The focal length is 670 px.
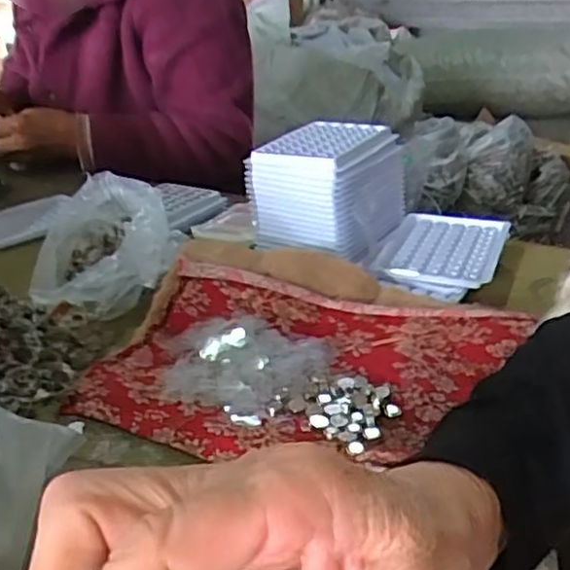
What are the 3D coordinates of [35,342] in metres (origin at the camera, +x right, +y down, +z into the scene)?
(-0.183, 0.042, 0.496)

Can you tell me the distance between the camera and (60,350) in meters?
0.50

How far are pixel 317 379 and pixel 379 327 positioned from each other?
0.08 meters

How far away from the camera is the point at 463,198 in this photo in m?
1.67

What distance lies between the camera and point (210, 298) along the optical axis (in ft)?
1.69

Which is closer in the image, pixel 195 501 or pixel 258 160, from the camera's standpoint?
pixel 195 501

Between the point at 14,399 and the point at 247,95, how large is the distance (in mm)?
677

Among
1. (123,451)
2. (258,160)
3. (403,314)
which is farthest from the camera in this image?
(258,160)

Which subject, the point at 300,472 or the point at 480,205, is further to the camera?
the point at 480,205

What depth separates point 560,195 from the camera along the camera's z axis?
177.0cm

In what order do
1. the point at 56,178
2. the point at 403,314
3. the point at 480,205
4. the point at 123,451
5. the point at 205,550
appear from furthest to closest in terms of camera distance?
the point at 480,205
the point at 56,178
the point at 403,314
the point at 123,451
the point at 205,550

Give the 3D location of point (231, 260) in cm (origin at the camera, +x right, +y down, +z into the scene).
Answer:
(-4.3, -2.0, 53.4)

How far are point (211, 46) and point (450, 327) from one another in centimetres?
64.3

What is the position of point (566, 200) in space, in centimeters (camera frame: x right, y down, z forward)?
(75.5, -22.6, 179.2)

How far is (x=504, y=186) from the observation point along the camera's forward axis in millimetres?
1658

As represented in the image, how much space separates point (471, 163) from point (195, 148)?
93.6 centimetres

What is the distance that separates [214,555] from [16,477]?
8.44 inches

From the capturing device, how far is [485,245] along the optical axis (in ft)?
1.96

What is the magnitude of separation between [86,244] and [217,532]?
1.672 ft

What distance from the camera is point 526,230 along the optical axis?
1.72 metres

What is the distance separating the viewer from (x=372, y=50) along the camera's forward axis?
1.82 metres

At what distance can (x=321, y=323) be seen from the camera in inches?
20.01

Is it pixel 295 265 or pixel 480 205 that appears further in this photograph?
pixel 480 205
